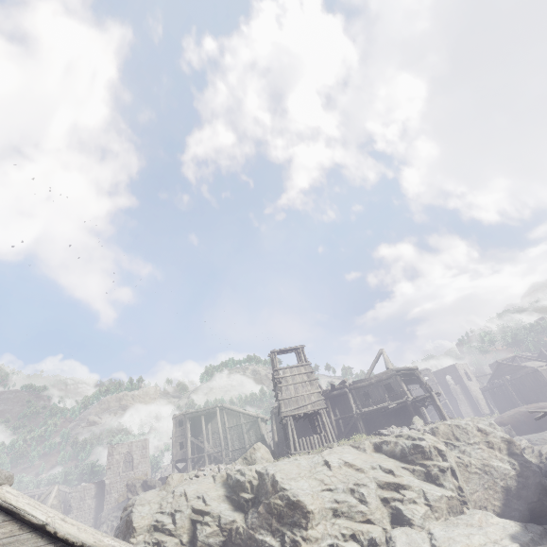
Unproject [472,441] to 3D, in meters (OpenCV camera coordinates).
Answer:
(12.37, 10.68, 19.19)

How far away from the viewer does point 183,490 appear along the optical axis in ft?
52.6

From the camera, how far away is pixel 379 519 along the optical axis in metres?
13.9

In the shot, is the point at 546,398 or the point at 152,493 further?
the point at 546,398

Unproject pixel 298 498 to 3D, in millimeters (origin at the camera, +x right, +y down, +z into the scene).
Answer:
(1058, 10171, 13421)

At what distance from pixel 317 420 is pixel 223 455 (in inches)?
734

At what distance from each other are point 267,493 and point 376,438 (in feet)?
29.0

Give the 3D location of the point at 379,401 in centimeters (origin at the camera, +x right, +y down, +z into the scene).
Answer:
(1047, 1304, 3042)

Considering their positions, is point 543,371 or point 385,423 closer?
point 385,423

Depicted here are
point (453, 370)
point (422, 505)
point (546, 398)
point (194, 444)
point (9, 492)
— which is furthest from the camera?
point (453, 370)

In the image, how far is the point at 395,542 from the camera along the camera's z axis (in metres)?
12.8

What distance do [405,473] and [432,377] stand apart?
157 feet

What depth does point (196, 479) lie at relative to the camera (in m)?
17.0

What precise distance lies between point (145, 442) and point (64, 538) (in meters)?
50.4

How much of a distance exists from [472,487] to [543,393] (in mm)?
45232

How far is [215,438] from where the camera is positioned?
1631 inches

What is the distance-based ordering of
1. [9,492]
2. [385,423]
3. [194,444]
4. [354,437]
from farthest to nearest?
[194,444]
[385,423]
[354,437]
[9,492]

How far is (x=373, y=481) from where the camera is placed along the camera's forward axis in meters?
15.2

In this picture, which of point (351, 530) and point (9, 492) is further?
point (351, 530)

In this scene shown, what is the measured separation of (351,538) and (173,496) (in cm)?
925

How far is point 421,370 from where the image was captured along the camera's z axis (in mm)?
59081

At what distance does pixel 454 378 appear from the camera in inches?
2800

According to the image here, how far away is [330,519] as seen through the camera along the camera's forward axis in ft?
44.6
